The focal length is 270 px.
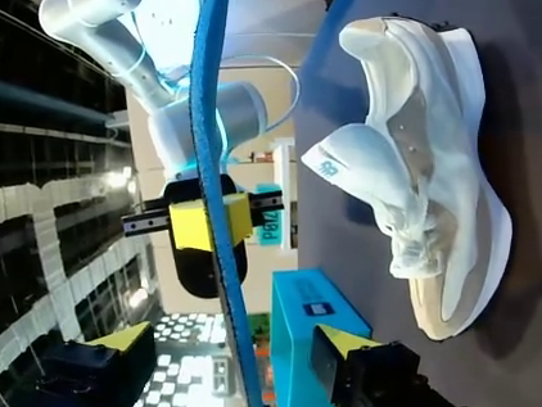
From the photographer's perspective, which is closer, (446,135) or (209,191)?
(209,191)

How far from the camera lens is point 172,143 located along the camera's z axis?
0.35 meters

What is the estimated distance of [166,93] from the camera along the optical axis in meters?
0.61

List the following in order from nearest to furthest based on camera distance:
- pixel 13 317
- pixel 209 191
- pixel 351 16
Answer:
pixel 209 191
pixel 351 16
pixel 13 317

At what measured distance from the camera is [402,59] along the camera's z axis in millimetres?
179

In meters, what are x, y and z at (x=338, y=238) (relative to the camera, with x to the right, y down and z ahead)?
(0.155, 0.077, 0.604)

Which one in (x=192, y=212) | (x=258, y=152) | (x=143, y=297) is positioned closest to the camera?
(x=192, y=212)

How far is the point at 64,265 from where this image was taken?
15.961ft

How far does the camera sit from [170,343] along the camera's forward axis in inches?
258.22

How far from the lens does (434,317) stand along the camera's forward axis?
179mm

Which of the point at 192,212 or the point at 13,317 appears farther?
the point at 13,317

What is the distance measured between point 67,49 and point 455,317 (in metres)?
6.94

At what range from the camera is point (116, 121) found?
6.13m

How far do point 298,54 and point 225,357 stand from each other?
3684 millimetres

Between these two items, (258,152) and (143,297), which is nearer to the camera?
(258,152)

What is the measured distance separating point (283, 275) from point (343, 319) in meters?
0.28

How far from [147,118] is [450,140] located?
228.4 cm

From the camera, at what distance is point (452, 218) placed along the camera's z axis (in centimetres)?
16.3

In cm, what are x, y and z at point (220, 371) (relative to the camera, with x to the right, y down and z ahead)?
(-62.6, 226.2, 310.9)

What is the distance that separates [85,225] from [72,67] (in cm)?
397.8

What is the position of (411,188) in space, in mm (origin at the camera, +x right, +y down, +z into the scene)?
(94, -12, 163)

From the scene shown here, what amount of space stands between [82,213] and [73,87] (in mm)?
3146

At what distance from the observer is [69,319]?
15.393 ft
